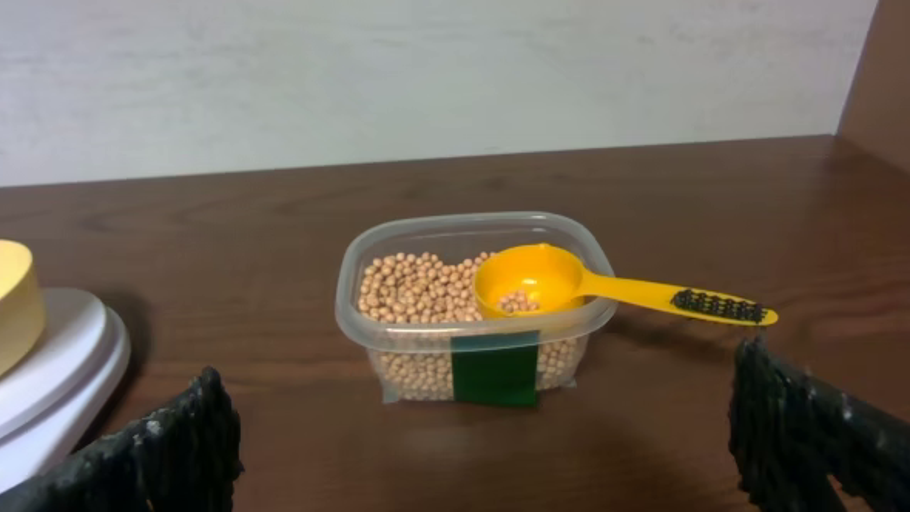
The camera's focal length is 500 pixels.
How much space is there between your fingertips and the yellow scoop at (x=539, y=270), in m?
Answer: 0.220 m.
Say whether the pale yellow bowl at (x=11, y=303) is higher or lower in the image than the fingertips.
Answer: Higher.
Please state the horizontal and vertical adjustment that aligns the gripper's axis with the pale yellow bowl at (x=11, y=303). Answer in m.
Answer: 0.247 m left and 0.074 m down.
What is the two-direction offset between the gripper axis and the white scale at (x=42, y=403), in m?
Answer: 0.226 m left and 0.121 m down.
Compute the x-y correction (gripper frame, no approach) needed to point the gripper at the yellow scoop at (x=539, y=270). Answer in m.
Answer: 0.043 m right and 0.079 m down.
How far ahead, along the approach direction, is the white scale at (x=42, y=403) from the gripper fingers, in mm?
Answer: 128 mm.
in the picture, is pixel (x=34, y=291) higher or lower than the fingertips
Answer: Higher.
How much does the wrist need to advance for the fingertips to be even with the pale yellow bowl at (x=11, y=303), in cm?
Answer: 15.3 cm.
